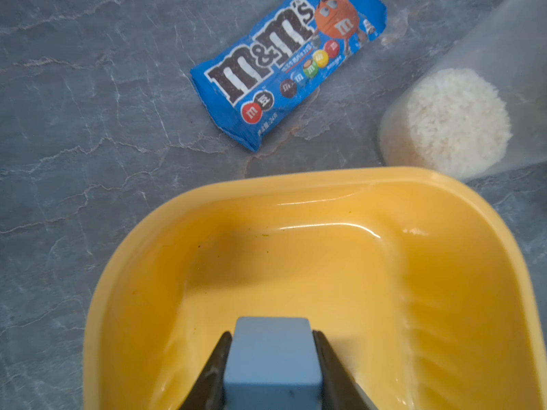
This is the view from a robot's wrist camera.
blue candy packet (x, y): (286, 71)
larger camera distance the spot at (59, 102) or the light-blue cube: The spot at (59, 102)
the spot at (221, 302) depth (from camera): 135 mm
